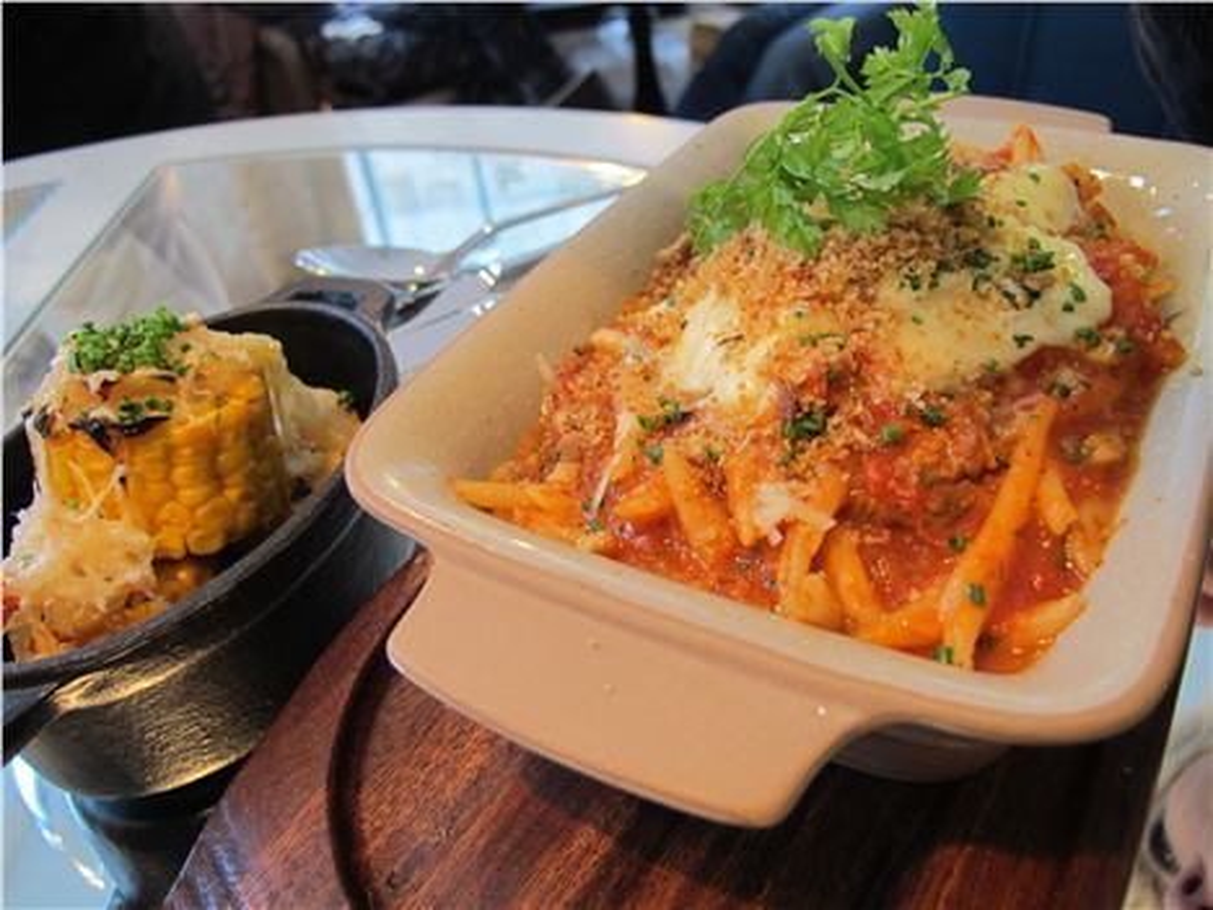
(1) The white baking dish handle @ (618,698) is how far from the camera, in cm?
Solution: 29.5 centimeters.
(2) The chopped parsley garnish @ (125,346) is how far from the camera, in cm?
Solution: 37.3 centimeters.
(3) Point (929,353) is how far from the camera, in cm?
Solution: 35.5 centimeters.
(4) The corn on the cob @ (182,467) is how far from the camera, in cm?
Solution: 36.4 centimeters.
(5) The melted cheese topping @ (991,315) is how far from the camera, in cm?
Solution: 36.1 centimeters.
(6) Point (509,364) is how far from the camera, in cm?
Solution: 38.1 centimeters.
